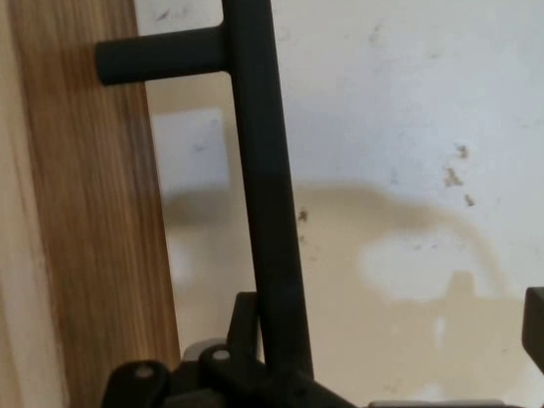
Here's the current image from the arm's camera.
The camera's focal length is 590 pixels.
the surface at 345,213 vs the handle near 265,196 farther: The surface at 345,213
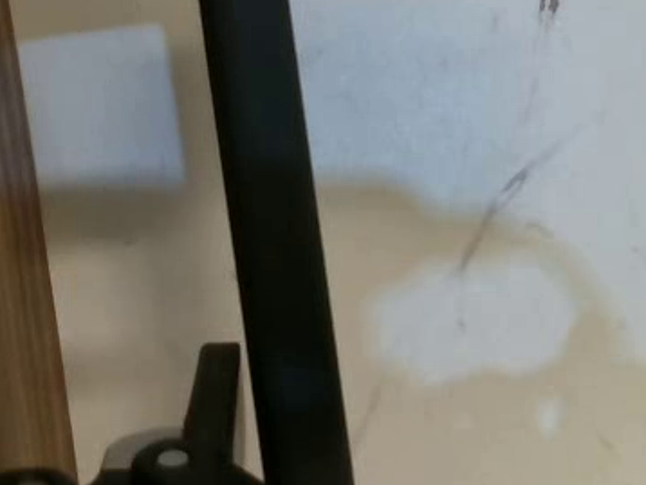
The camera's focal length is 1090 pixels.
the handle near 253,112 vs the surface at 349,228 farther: The surface at 349,228
